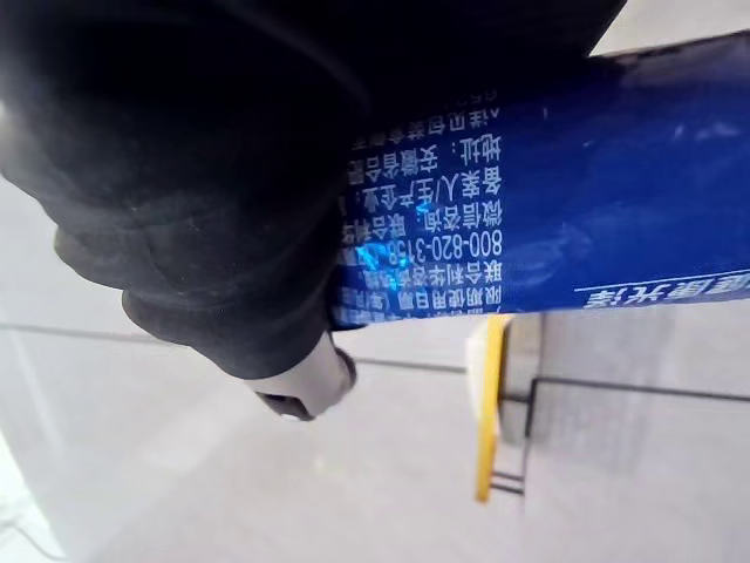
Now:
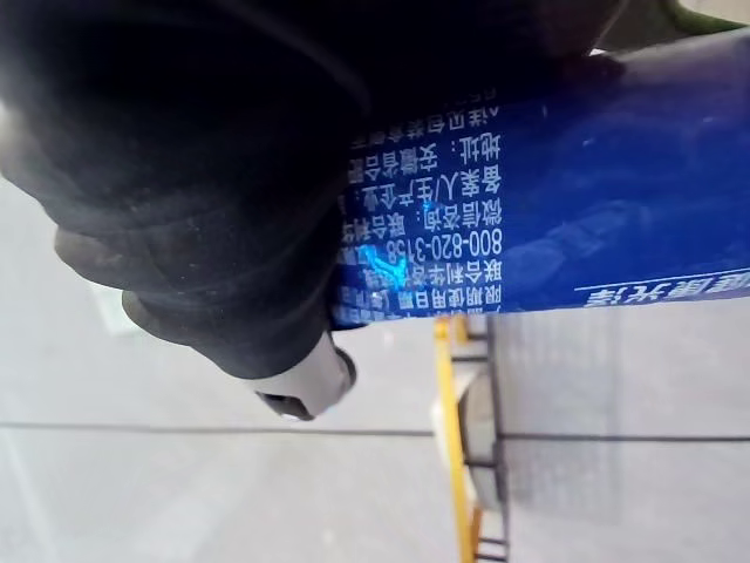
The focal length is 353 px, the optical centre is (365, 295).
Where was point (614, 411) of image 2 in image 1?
[653, 363]
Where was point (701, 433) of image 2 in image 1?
[740, 393]
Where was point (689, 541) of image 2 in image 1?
[701, 495]
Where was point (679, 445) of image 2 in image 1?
[714, 402]
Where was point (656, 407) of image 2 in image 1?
[700, 363]
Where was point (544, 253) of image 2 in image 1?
moved
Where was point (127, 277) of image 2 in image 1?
on the gripper
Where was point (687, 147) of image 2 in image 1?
moved
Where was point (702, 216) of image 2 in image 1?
on the gripper
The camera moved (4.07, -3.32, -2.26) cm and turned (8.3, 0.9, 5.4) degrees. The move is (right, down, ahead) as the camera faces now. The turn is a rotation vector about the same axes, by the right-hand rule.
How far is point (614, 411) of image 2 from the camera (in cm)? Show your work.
Same point in image 1: (653, 363)
Lens distortion: small
With the camera's turn undone = (653, 363) rotated by (-8.3, -0.9, -5.4) degrees = (661, 388)
Shift in x = 661 - 614 = 47 px
Pixels from centre = 661 - 365 = 296 px
Depth = (focal length × move right - pixels from centre × move ahead) / shift = (353 × 4.07 - 296 × (-2.26)) / 47 = (1436.71 - (-668.96)) / 47 = 2105.67 / 47 = 44.8 cm
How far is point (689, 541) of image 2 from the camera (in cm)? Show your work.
Same point in image 1: (701, 495)
Lens distortion: too large to triangulate
Depth ≈ 44.2 cm
